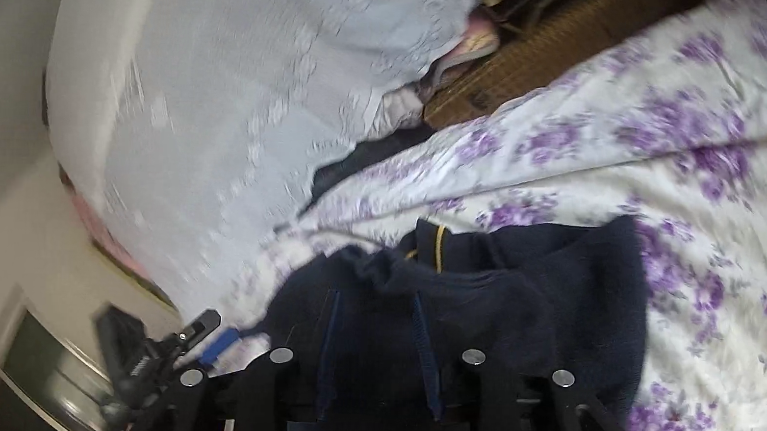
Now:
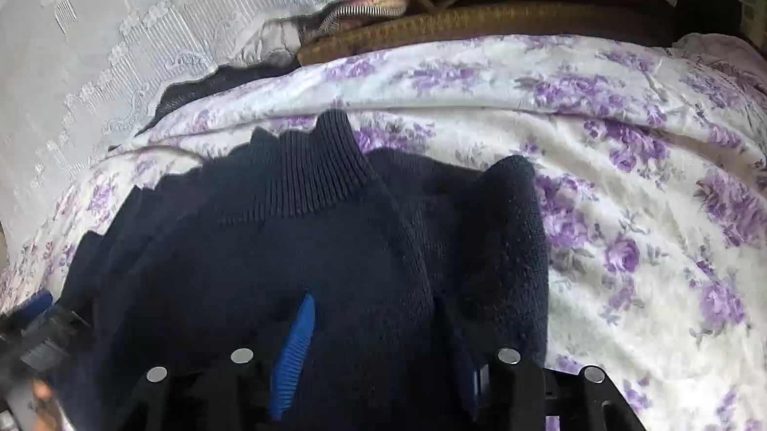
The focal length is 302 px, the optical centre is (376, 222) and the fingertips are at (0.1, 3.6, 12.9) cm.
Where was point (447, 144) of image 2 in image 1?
[568, 210]
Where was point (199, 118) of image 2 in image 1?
[362, 206]
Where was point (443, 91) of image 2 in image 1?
[558, 163]
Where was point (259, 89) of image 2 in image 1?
[407, 175]
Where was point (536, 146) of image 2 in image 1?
[639, 197]
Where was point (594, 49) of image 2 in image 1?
[669, 46]
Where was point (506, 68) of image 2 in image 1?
[603, 115]
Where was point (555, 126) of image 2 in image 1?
[652, 171]
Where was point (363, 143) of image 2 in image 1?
[506, 219]
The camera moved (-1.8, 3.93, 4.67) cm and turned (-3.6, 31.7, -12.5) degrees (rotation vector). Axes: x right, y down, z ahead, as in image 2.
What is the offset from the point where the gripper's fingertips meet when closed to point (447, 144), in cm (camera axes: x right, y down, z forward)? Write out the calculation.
In image 1: (568, 210)
Lens distortion: too large to triangulate
Estimated depth ≈ 15.5 cm
Right of the camera ≈ 3.8 cm
Down from the camera ≈ -4.2 cm
From the fingertips = (right, down, depth) - fingertips = (3.8, -4.2, 15.5) - (0.1, 3.6, 12.9) = (3.7, -7.8, 2.6) cm
Between the fingers? no
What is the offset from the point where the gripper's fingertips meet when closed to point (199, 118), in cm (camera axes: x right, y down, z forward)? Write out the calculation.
In image 1: (362, 206)
Lens distortion: too large to triangulate
Estimated depth ≈ 24.9 cm
Right of the camera ≈ -17.6 cm
Down from the camera ≈ -10.4 cm
From the fingertips = (right, down, depth) - fingertips = (-17.6, -10.4, 24.9) - (0.1, 3.6, 12.9) = (-17.7, -14.0, 12.0) cm
Between the fingers? no
